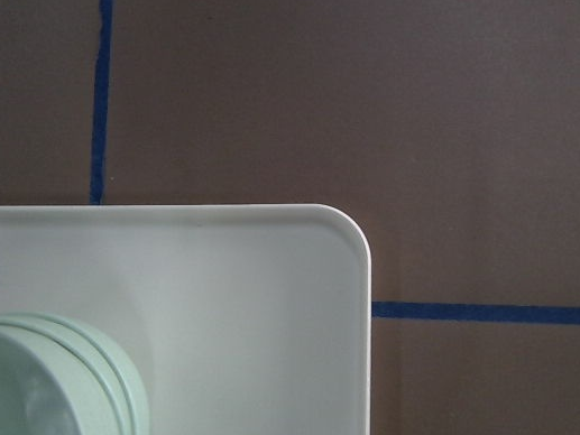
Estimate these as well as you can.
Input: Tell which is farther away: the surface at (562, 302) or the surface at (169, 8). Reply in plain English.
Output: Seen from the camera, of the surface at (562, 302) and the surface at (169, 8) the further one is the surface at (169, 8).
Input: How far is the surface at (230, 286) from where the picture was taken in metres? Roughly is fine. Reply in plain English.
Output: Judging by eye, the surface at (230, 286) is 0.32 metres from the camera.
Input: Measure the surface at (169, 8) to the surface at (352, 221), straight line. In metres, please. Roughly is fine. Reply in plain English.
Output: A string stretched from the surface at (169, 8) to the surface at (352, 221) would measure 0.19 metres.
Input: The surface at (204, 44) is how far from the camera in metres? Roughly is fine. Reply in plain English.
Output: The distance from the camera to the surface at (204, 44) comes out to 0.34 metres.
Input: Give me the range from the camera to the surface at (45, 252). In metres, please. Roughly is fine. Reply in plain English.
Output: The surface at (45, 252) appears at a camera distance of 0.35 metres.
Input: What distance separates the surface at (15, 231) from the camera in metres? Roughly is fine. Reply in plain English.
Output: The surface at (15, 231) has a depth from the camera of 0.35 metres.
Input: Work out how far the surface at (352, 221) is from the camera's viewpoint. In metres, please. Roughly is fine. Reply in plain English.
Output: The distance from the camera to the surface at (352, 221) is 0.31 metres.
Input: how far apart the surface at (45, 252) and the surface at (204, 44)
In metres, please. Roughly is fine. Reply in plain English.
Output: The distance separating the surface at (45, 252) and the surface at (204, 44) is roughly 0.17 metres.
